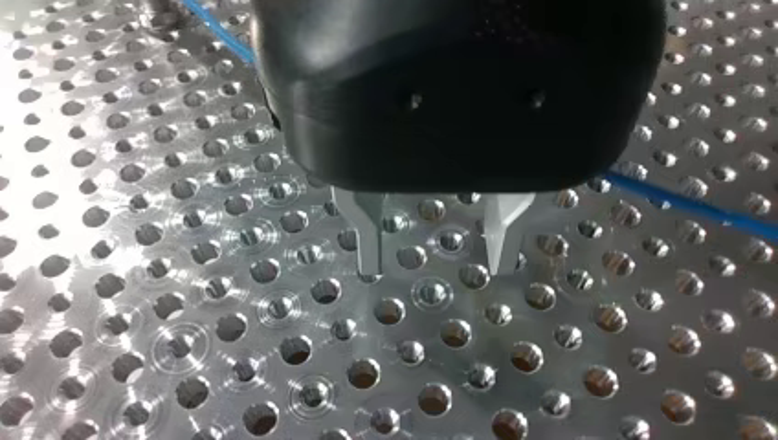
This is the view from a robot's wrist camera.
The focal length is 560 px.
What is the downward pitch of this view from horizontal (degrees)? 53
